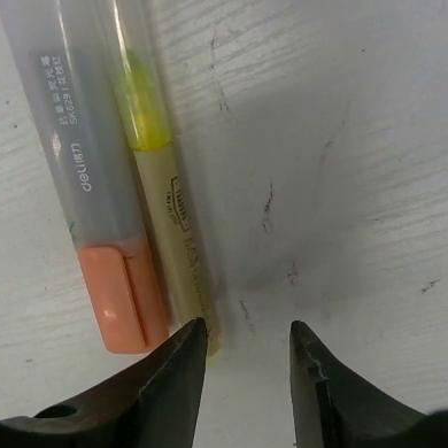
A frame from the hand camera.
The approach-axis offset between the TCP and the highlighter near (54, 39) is 0.041 metres.
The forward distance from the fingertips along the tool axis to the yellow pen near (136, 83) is 0.037 metres.
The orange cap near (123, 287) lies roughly 0.043 metres from the fingertips.
